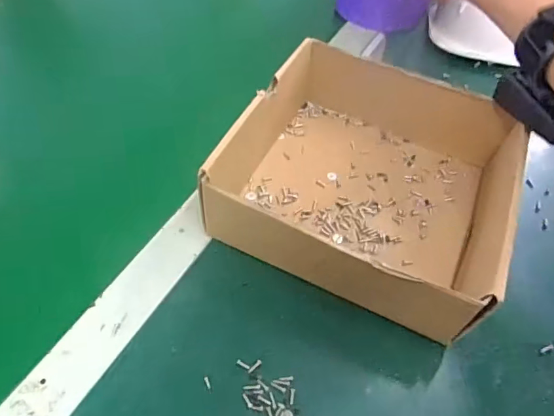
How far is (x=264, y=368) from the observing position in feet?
1.034

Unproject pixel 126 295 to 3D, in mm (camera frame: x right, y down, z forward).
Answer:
(-110, 63, 339)

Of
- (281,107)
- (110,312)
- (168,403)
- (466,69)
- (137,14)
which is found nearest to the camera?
(168,403)

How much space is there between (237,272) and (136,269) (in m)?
0.076

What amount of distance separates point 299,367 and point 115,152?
0.568 metres

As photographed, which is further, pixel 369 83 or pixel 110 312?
pixel 369 83

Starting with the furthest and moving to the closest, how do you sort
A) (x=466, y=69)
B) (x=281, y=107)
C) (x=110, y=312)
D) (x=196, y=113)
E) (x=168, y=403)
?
(x=196, y=113) > (x=466, y=69) > (x=281, y=107) > (x=110, y=312) > (x=168, y=403)

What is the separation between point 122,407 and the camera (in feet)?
0.955

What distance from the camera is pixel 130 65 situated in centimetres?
75.6

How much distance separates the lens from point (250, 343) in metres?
0.325

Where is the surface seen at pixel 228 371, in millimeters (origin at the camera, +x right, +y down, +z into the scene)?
(-32, 107, 312)

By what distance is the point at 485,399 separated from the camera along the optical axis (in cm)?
32.0

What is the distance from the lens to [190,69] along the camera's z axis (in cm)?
79.7

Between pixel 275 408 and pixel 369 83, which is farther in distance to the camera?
pixel 369 83

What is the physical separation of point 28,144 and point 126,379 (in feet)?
1.683

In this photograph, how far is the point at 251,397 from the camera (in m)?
0.303

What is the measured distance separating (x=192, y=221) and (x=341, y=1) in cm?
36.4

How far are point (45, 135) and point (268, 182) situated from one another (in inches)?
18.09

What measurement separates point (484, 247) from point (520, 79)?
0.452 feet

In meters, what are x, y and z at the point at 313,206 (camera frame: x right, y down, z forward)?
(0.031, -0.002, 0.401)

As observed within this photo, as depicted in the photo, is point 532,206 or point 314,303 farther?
point 532,206

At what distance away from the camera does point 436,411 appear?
31.0 cm

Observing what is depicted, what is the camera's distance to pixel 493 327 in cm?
35.2
